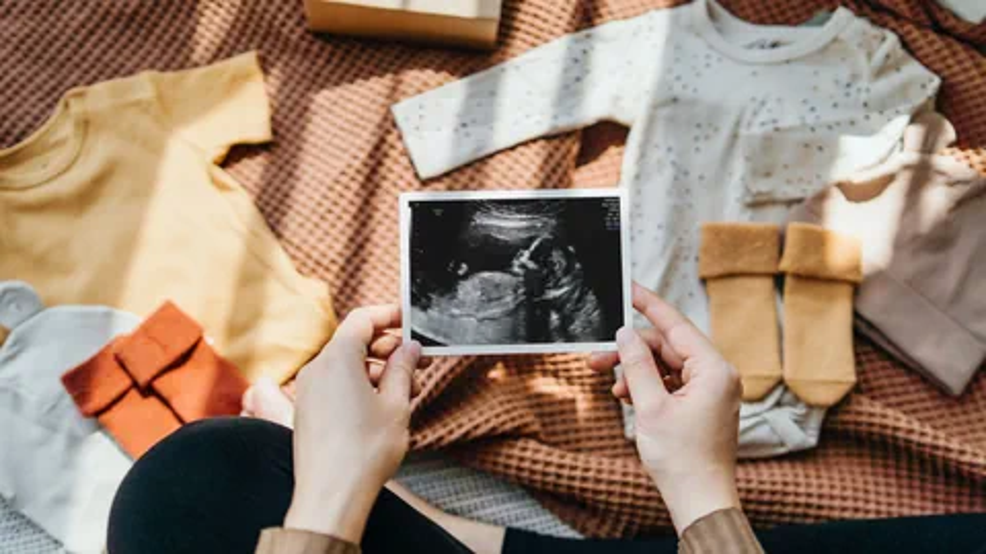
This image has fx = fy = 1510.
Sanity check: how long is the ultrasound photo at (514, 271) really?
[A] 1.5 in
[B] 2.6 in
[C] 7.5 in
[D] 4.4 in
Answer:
D
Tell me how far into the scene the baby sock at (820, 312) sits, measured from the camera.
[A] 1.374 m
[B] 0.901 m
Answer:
B
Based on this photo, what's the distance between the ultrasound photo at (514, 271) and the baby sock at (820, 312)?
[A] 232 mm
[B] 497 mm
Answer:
A
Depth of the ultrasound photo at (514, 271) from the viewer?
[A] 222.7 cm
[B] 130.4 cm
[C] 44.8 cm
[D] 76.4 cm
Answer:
D
